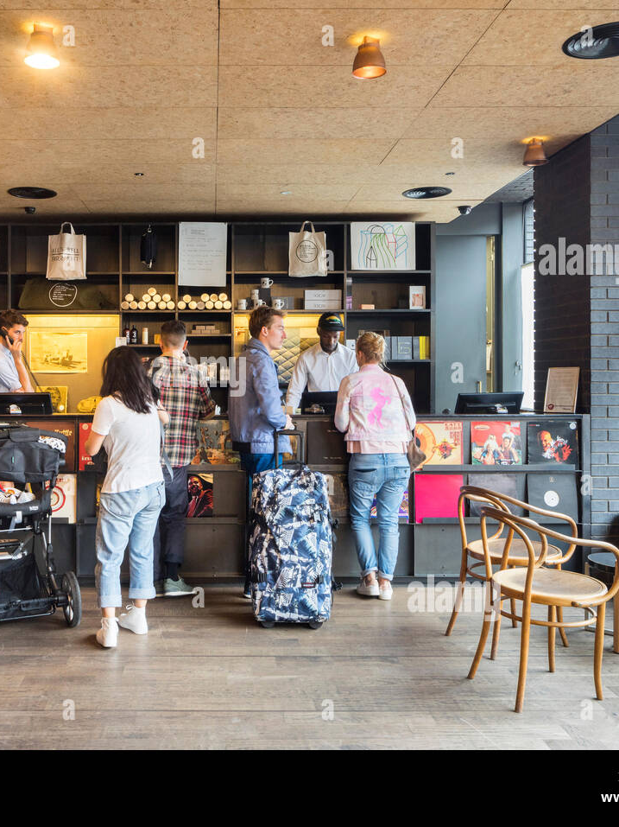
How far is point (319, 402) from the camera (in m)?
5.06
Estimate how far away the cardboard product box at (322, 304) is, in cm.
763.7
